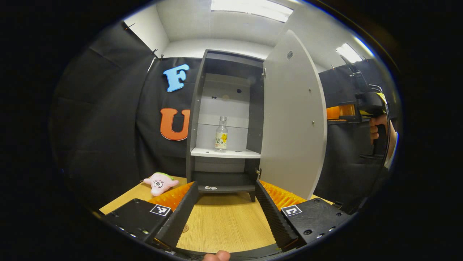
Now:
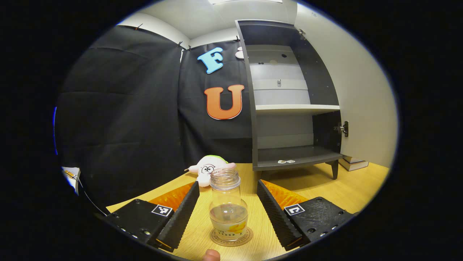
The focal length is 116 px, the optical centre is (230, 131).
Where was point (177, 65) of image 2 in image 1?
[144, 76]
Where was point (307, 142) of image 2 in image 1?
[238, 170]
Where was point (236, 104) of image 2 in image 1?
[185, 129]
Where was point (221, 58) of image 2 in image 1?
[184, 77]
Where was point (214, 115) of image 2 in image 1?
[166, 135]
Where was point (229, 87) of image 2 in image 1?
[183, 111]
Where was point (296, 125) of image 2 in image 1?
hidden
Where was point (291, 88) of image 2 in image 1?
[232, 126]
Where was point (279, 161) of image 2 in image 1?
[205, 187]
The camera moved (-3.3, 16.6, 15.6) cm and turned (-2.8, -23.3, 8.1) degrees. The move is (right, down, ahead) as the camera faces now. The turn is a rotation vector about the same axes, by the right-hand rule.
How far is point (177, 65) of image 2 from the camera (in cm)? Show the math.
Same point in image 1: (144, 76)
Lens distortion: too large to triangulate
Depth by eye ≈ 82.2 cm
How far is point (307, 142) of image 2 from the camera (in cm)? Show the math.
Same point in image 1: (238, 170)
Lens distortion: too large to triangulate
Depth by eye ≈ 53.3 cm
